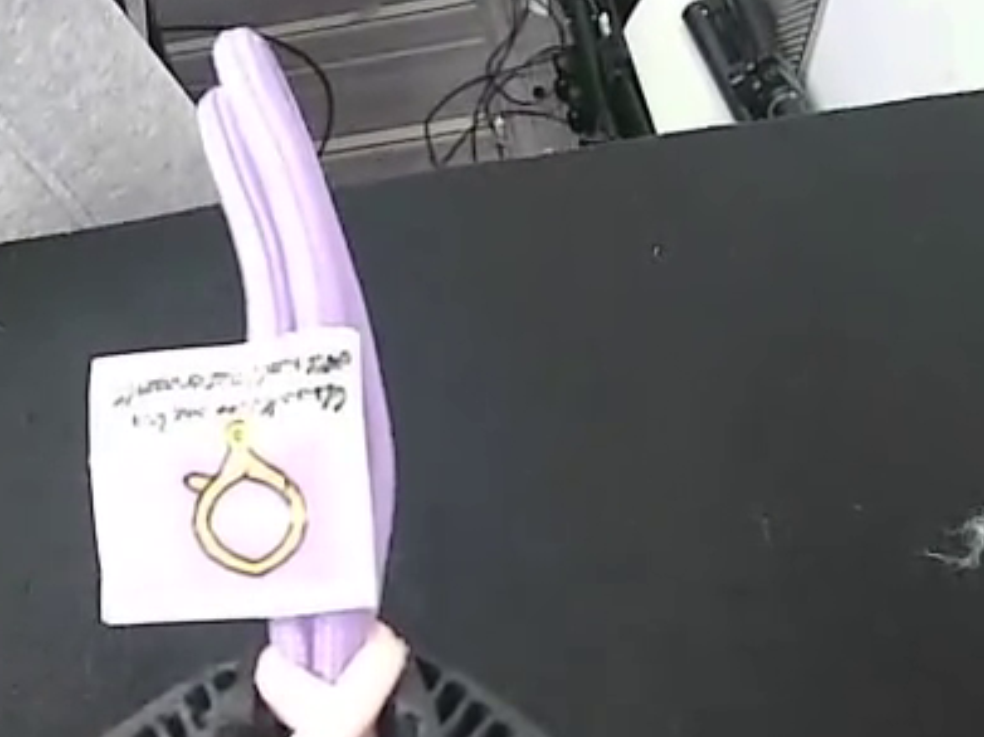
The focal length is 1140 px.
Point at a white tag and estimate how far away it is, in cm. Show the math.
Position in the image: (230, 451)
Endpoints: (220, 349), (241, 617)
Size in pixels = sqrt((241 - 220)^2 + (617 - 349)^2) = 269 px
Real size: about 3.2 cm
Depth = focal length * real size / size in pixels = 1140 * 3.2 / 269 = 13.6 cm
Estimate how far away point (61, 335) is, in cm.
40.8
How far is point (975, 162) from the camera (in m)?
0.39
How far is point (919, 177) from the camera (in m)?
0.39
